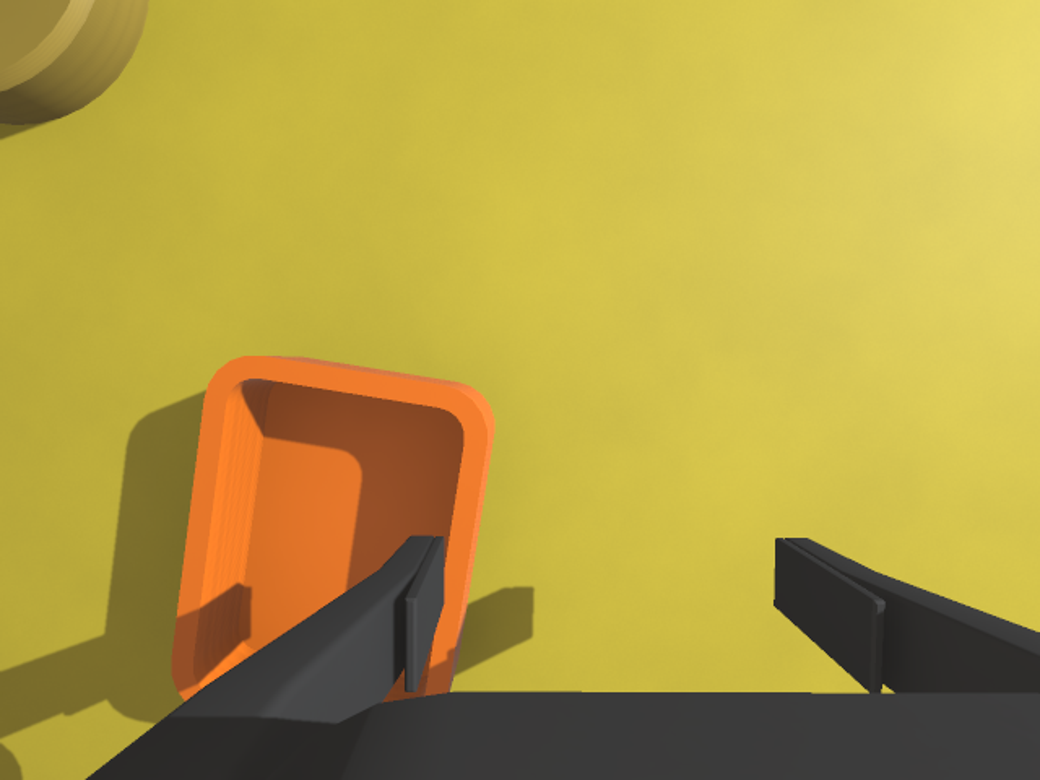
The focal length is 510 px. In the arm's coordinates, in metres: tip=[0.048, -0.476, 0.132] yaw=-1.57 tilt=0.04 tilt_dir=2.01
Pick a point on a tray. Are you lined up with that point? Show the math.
Tray: at (324, 502)
Where the gripper would land: (589, 515)
Gap right in the picture ≈ -0.087 m
Gap up in the picture ≈ 0.004 m
Picture right, in the arm's axes = (cos(yaw), sin(yaw)) = (cos(-1.57), sin(-1.57)) = (0.001, -1.000)
Picture up, in the arm's axes = (-sin(yaw), cos(yaw)) = (1.000, 0.001)
Move = gap right × picture right + gap up × picture up = -0.087 × (0.001, -1.000) + 0.004 × (1.000, 0.001) = (0.004, 0.087) m
Target = tip + move = (0.048, -0.476) + (0.004, 0.087) = (0.052, -0.389) m
Distance to move = √(0.004² + 0.087²) = 0.087 m
Lined up (within 0.02 m)? 0.087 ≥ 0.02, so no
